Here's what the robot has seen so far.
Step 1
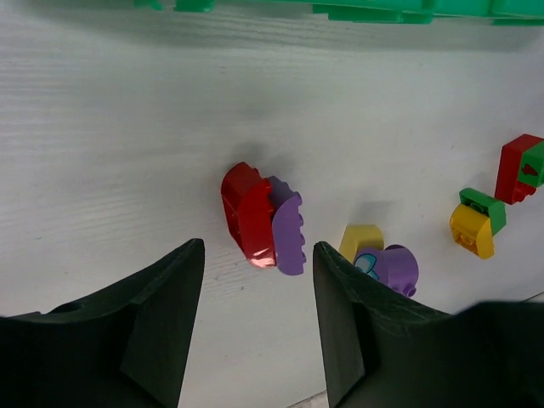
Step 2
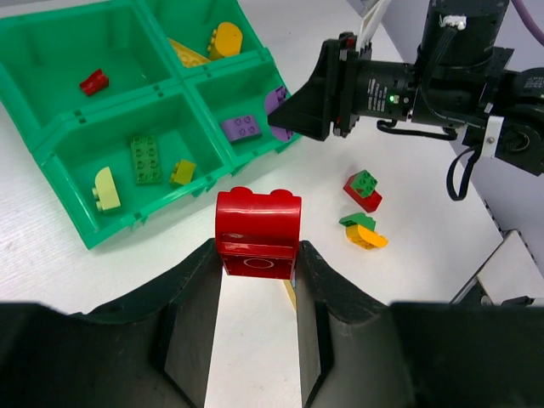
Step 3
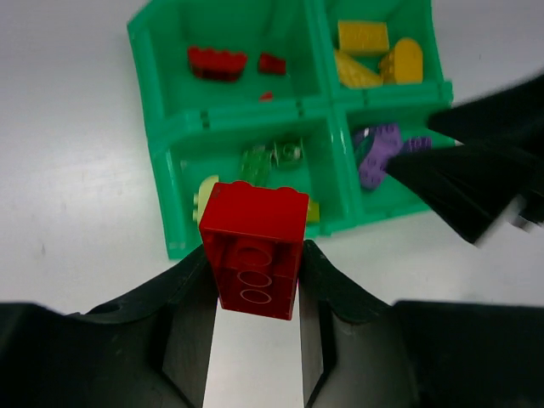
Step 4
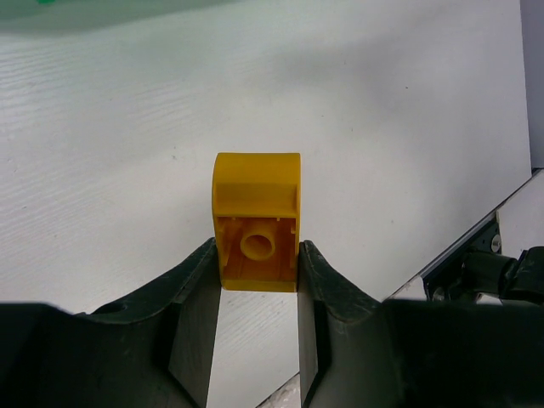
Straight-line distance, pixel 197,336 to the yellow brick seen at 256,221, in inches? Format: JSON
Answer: {"value_in": 1.9}
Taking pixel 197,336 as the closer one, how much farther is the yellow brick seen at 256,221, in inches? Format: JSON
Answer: {"value_in": 1.2}
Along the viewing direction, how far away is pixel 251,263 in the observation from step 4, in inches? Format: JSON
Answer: {"value_in": 5.4}
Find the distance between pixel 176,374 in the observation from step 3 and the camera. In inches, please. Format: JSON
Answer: {"value_in": 3.1}
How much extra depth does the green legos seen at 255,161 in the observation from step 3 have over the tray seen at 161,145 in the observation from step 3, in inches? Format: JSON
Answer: {"value_in": 2.1}
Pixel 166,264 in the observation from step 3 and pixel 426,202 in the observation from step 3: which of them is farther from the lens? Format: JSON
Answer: {"value": "pixel 166,264 in the observation from step 3"}
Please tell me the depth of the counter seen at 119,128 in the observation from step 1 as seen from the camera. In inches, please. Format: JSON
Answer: {"value_in": 6.6}
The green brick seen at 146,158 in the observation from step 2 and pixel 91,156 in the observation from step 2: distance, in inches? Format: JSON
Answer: {"value_in": 2.5}
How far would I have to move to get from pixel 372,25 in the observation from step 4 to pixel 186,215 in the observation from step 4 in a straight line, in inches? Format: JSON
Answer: {"value_in": 11.2}
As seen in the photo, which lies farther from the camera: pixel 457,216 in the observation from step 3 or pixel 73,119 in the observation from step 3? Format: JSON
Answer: {"value": "pixel 73,119 in the observation from step 3"}
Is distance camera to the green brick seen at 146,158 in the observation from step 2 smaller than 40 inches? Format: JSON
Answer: {"value": true}
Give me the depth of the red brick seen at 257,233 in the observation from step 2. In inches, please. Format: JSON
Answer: {"value_in": 4.8}
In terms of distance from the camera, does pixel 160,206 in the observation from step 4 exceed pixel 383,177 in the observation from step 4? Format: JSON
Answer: {"value": false}
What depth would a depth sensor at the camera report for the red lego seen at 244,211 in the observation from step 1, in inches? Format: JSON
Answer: {"value_in": 7.3}
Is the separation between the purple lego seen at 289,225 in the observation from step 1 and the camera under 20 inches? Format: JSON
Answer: {"value": true}
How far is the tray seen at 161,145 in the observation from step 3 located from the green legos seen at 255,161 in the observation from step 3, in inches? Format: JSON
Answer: {"value_in": 4.0}
